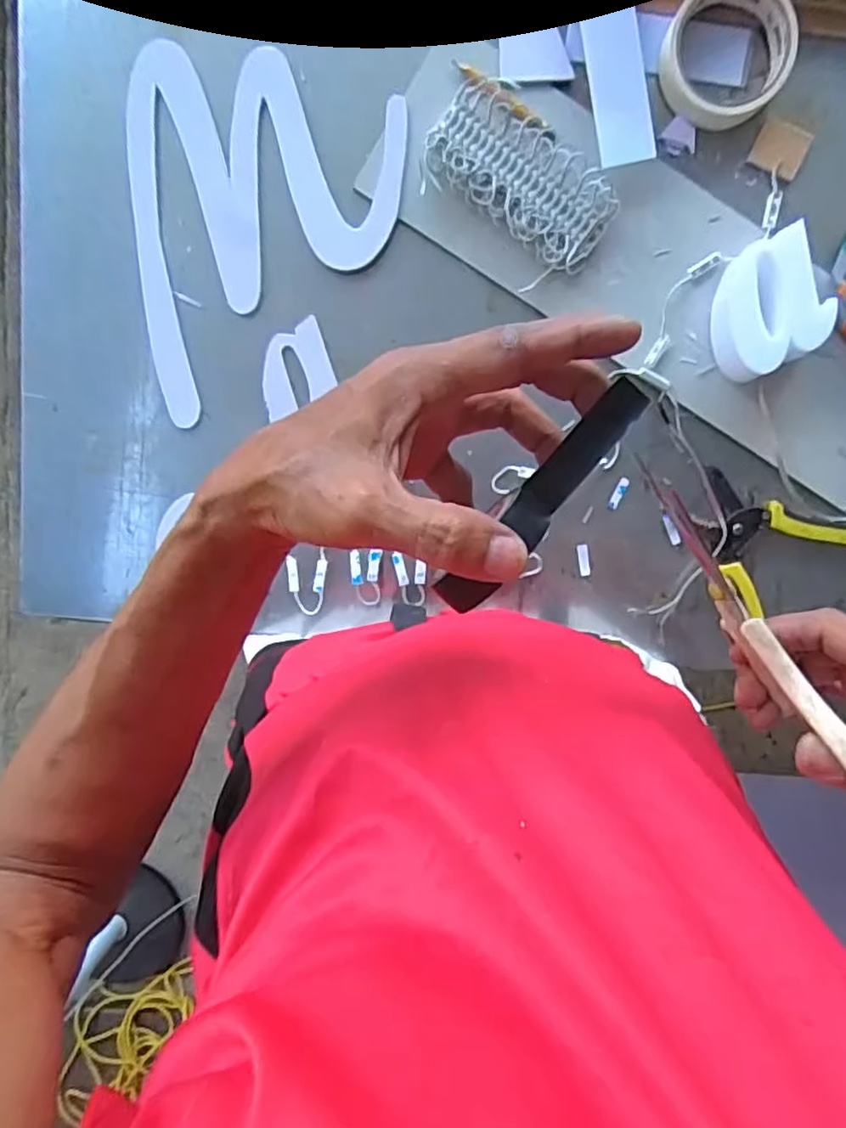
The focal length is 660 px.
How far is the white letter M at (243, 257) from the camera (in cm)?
50.8
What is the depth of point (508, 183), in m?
0.476
